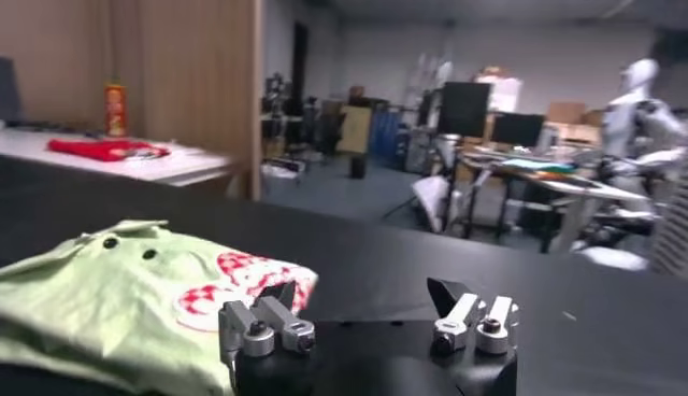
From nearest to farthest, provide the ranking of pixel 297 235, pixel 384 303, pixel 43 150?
pixel 384 303 → pixel 297 235 → pixel 43 150

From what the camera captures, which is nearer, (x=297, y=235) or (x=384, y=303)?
(x=384, y=303)

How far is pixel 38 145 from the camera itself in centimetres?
106.9

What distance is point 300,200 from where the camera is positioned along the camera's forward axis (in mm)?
3819

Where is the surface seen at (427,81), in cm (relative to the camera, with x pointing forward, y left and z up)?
(727.3, -167.0, 252.4)

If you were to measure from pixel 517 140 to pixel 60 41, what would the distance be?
12.216 feet

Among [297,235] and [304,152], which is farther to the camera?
[304,152]

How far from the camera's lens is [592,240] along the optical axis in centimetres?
179.4

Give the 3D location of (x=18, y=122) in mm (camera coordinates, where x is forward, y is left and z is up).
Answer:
(1372, 1279, 320)

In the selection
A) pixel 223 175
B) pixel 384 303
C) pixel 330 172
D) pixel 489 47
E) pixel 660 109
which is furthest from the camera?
pixel 489 47

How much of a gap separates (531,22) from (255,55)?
7.23m

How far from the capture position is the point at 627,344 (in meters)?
0.38

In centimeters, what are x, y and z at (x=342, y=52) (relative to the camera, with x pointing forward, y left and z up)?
(759.0, 8.0, 325.8)

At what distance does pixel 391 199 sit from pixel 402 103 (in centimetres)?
385.2

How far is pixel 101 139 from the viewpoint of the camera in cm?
130.5

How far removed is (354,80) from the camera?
765.3cm

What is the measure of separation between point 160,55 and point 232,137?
44.6cm

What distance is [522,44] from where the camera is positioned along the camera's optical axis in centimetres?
666.4

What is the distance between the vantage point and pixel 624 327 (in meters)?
0.41

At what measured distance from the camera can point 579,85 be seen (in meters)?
6.55

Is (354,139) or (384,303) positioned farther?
(354,139)

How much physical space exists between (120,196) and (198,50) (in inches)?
42.16

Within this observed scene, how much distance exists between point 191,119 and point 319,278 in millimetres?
1402
